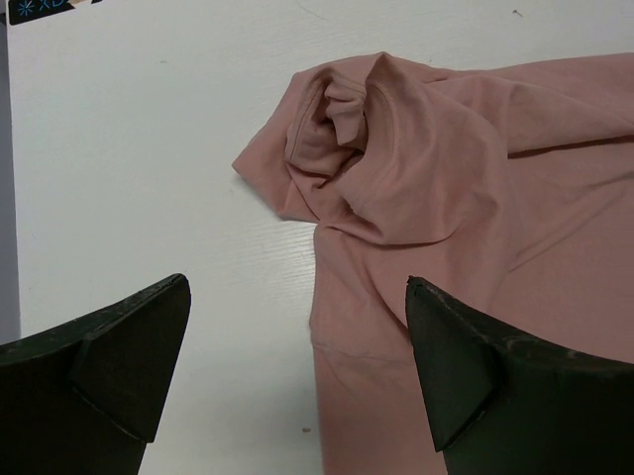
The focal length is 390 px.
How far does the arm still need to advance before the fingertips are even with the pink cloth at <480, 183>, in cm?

13.2

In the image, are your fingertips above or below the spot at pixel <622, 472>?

Above

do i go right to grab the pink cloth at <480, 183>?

Yes

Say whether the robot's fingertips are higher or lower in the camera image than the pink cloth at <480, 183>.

Lower

